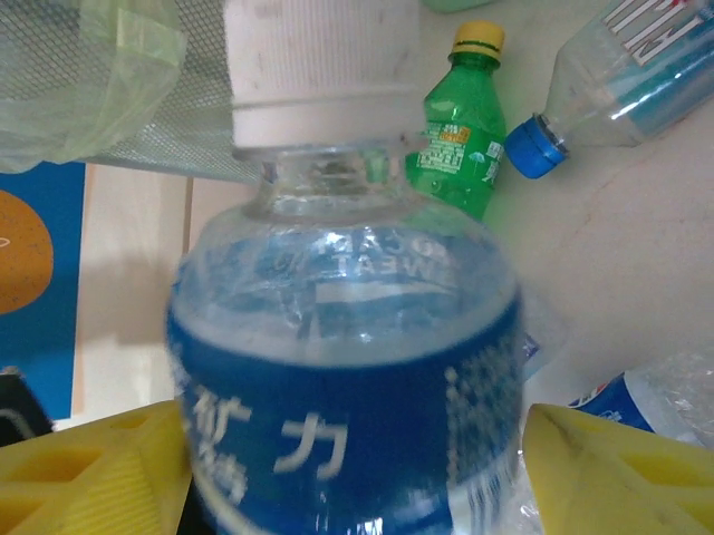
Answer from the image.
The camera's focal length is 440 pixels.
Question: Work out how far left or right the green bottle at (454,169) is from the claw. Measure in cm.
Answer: Right 5.4 centimetres.

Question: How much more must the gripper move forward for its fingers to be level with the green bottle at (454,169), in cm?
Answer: 18.3 centimetres.

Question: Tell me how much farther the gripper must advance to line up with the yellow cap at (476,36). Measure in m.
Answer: 0.222 metres.

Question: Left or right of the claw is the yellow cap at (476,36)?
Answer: Right.

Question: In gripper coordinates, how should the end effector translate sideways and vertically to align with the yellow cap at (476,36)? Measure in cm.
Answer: Right 6.8 centimetres and up 7.9 centimetres.

